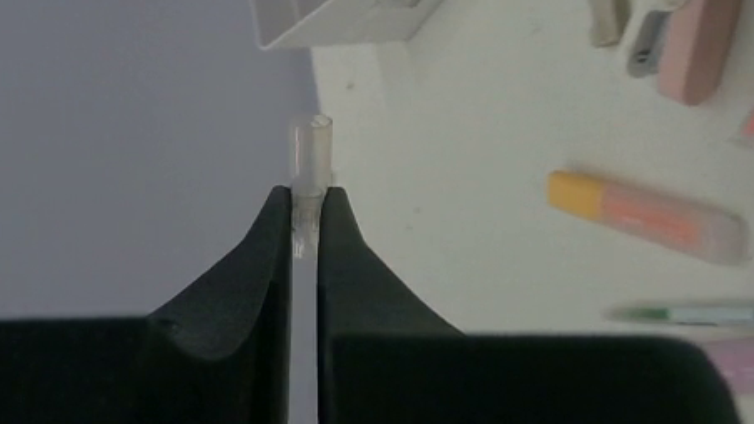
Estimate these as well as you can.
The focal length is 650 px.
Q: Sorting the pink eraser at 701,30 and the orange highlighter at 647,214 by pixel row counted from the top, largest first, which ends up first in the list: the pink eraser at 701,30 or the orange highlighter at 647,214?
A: the orange highlighter
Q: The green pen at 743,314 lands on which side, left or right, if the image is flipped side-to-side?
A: left
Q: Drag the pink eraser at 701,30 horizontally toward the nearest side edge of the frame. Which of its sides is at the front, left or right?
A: right
